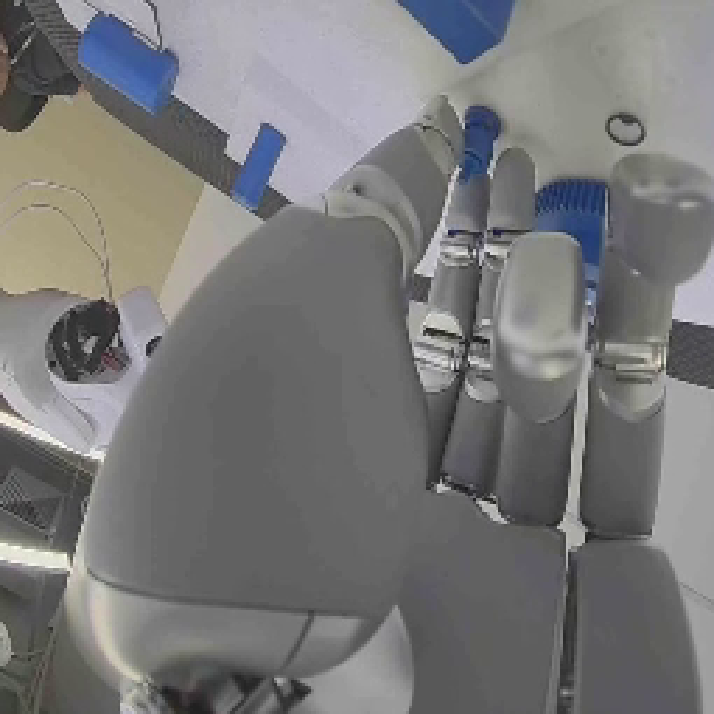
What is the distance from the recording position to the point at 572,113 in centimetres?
8.9

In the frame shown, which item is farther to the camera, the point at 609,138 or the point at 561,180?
the point at 561,180

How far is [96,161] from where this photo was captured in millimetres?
1403

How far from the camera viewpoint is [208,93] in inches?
8.54

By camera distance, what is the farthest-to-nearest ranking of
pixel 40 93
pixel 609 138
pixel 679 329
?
pixel 40 93
pixel 679 329
pixel 609 138

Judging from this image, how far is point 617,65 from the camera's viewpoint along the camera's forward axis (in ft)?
0.216

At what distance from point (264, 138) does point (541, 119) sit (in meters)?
0.138

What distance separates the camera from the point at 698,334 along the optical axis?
19.3cm

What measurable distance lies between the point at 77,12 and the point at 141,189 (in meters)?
1.623

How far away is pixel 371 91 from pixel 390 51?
0.092ft

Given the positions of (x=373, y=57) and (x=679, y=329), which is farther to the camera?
(x=679, y=329)

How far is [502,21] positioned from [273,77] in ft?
0.433

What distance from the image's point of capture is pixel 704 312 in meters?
0.160

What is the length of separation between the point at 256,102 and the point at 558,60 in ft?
0.489

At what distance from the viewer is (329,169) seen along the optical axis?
228 millimetres

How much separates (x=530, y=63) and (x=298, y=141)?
0.154 meters

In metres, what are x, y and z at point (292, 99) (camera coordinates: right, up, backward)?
(-0.032, 0.098, -0.163)

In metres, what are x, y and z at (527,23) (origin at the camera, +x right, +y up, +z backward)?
(0.037, 0.056, -0.063)

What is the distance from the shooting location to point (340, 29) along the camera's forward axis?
102 millimetres

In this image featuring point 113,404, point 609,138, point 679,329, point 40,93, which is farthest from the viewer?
point 40,93

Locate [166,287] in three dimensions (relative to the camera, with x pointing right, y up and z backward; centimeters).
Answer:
(-94.1, 25.0, -173.6)

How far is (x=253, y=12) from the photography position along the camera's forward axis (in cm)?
11.5

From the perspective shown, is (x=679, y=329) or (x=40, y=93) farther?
(x=40, y=93)
